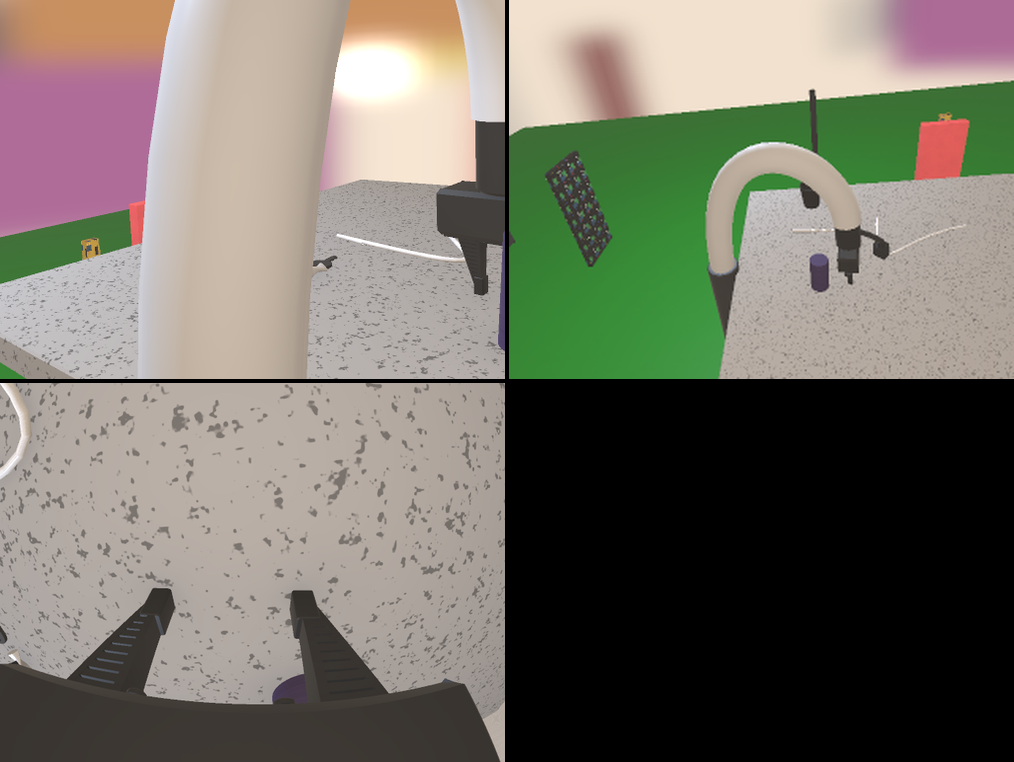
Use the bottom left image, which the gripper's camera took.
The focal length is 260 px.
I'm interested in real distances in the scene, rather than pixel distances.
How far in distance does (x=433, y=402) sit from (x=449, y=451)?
0.075 ft

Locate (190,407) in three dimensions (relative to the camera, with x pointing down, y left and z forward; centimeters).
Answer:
(-5.8, 2.2, 7.6)

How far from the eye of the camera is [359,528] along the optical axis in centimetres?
9.8

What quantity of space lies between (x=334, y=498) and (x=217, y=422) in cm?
5.2

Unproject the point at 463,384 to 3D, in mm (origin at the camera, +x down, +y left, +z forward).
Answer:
(-83, -93, 63)

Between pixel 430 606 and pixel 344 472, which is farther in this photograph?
pixel 430 606

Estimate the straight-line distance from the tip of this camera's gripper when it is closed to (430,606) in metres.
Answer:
0.110

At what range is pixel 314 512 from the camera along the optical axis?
0.095m

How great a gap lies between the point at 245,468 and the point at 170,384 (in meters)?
0.043

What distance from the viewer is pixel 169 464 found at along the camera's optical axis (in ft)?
0.280

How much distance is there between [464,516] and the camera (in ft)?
0.305

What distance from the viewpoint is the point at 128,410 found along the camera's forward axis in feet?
0.244

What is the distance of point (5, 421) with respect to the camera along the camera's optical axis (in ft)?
0.219

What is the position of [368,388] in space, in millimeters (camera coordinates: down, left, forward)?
(-68, -43, 71)

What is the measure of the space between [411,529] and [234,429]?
0.278ft

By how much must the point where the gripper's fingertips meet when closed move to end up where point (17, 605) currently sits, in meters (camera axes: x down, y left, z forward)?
(0.010, 0.148, 0.008)

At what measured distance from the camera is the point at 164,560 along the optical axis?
10.4 centimetres

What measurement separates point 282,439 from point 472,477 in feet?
0.308

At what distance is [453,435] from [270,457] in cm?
8.4

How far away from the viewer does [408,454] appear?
0.082 m

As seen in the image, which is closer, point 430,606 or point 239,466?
point 239,466

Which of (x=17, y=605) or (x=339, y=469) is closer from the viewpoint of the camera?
(x=339, y=469)

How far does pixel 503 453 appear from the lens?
7.5cm

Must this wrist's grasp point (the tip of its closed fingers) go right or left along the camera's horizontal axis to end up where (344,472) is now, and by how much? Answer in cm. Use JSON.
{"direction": "right", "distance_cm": 4.4}
